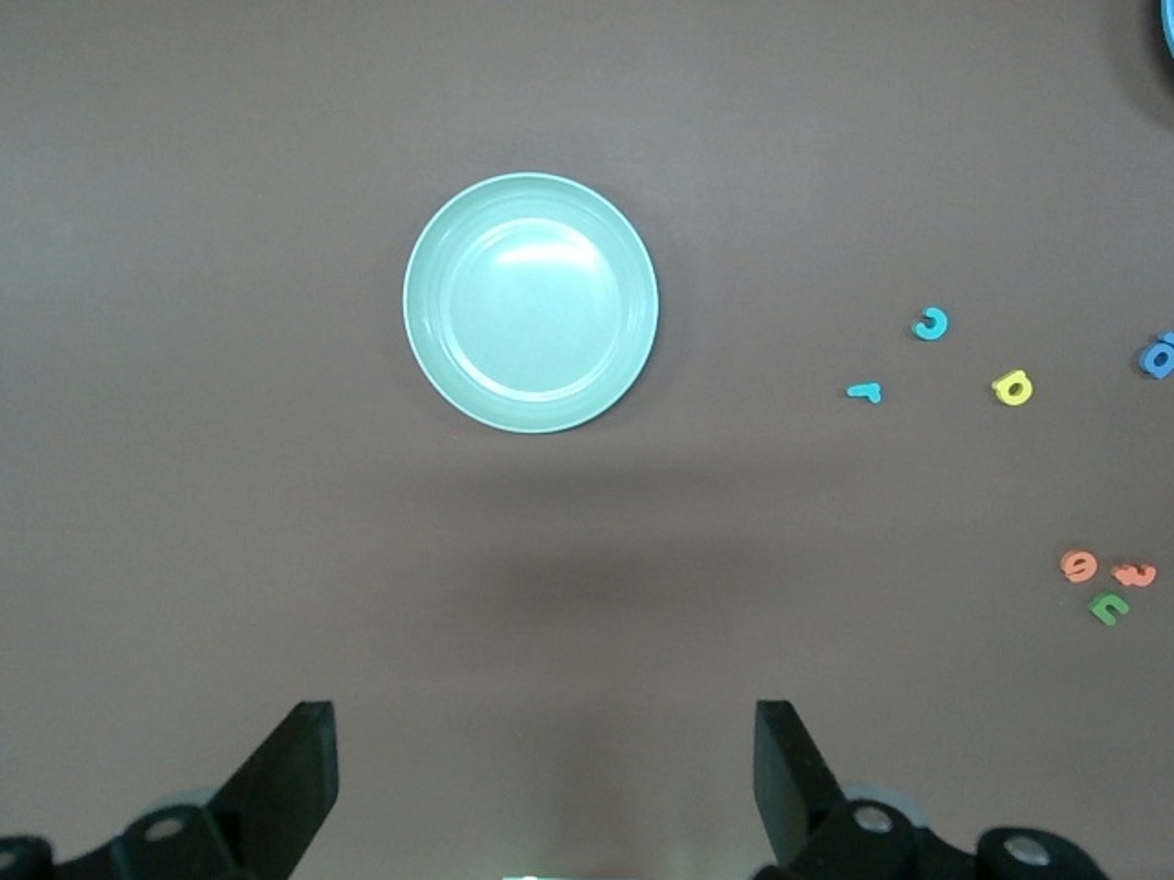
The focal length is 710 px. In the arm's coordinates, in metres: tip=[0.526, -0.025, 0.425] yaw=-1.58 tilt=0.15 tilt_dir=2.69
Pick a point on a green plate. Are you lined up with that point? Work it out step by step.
Green plate: pixel (532, 307)
Spot straight below the gripper: (614, 405)
Offset right in the picture ≈ -0.064 m
Offset up in the picture ≈ 0.080 m
Picture right, in the arm's axes = (cos(yaw), sin(yaw)) = (cos(-1.58), sin(-1.58)) = (-0.009, -1.000)
Picture up, in the arm's axes = (-sin(yaw), cos(yaw)) = (1.000, -0.009)
Move = offset right × picture right + offset up × picture up = -0.064 × (-0.009, -1.000) + 0.080 × (1.000, -0.009) = (0.081, 0.063) m
Goal = tip + move = (0.526, -0.025) + (0.081, 0.063) = (0.607, 0.038) m
Distance to move = √(0.081² + 0.063²) = 0.103 m
Lined up (within 0.02 m)? 0.103 ≥ 0.02, so no
